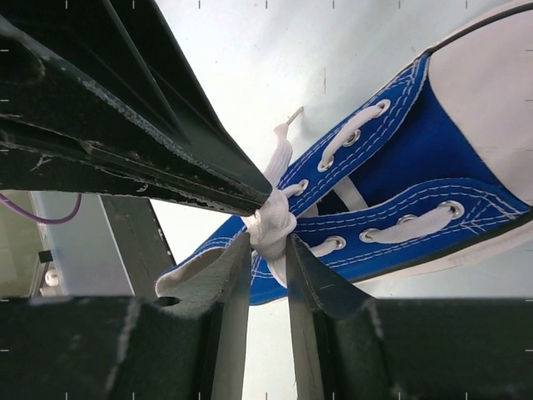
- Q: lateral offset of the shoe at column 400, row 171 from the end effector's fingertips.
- 55mm right
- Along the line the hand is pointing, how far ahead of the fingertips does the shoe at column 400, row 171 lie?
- 14mm
